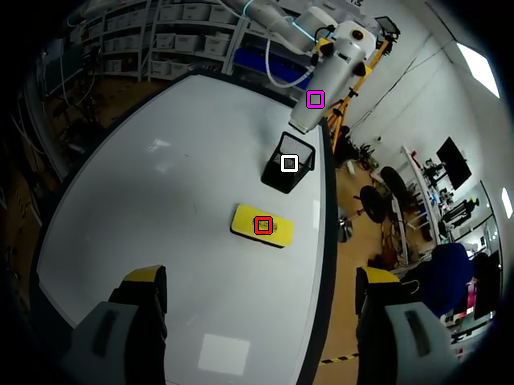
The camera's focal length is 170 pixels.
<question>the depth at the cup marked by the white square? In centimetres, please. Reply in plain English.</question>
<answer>30.5 centimeters or so.</answer>
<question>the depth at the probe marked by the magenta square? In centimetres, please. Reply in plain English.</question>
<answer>Around 22.5 centimeters.</answer>
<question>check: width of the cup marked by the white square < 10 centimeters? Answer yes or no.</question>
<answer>Yes</answer>
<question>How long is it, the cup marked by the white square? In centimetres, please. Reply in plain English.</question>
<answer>Around 12.1 centimeters long.</answer>
